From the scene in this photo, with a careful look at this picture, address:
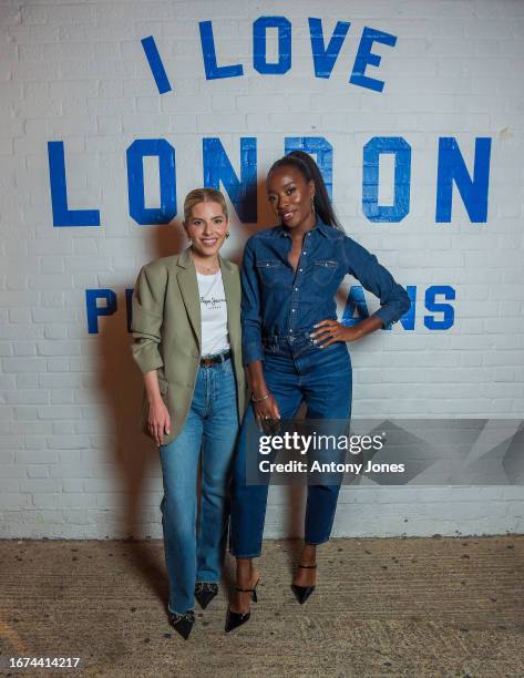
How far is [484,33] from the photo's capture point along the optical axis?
109 inches

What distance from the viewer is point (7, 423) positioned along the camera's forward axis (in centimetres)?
307

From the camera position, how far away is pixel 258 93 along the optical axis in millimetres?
2768

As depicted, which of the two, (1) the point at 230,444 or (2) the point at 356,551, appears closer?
(1) the point at 230,444

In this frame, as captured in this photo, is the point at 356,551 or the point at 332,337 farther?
the point at 356,551

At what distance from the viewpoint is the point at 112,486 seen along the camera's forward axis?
313cm

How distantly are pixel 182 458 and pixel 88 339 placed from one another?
1.01 metres

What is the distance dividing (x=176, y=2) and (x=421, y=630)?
9.92 ft

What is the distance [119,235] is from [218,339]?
0.91m

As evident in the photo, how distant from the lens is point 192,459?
2346 millimetres

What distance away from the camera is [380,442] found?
3.11 metres

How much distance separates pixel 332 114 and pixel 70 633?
2.63m

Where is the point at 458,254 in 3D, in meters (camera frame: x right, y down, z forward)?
(1.00, -0.43, 2.94)

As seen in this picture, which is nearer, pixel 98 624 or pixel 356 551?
pixel 98 624

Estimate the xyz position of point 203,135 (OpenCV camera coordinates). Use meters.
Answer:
(-0.29, -0.99, 2.79)

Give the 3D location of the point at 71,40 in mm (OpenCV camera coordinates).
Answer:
(-906, -1420, 2734)

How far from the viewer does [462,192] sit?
9.45 ft

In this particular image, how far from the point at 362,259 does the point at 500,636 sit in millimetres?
1683

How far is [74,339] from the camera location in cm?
298

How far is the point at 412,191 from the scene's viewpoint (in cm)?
287

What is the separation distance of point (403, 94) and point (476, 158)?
1.58 feet
